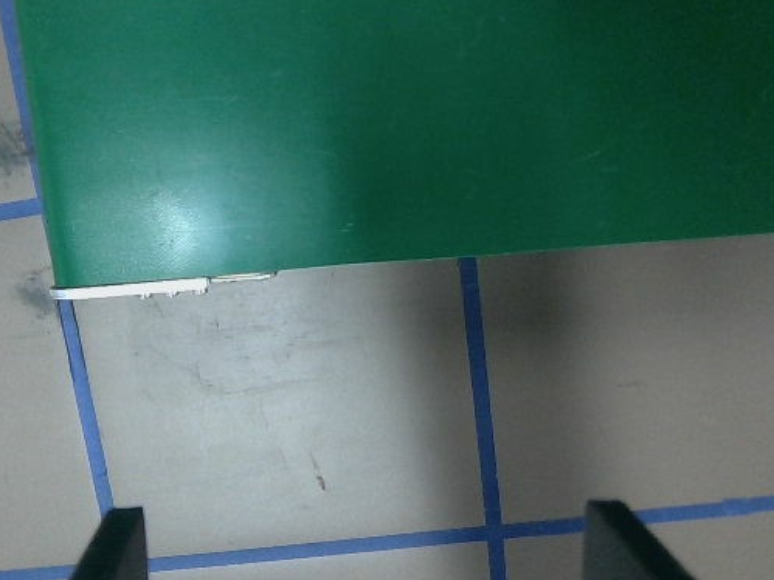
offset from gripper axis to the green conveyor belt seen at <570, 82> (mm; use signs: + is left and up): (-112, 123)
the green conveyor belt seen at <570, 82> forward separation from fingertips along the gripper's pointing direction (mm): 189
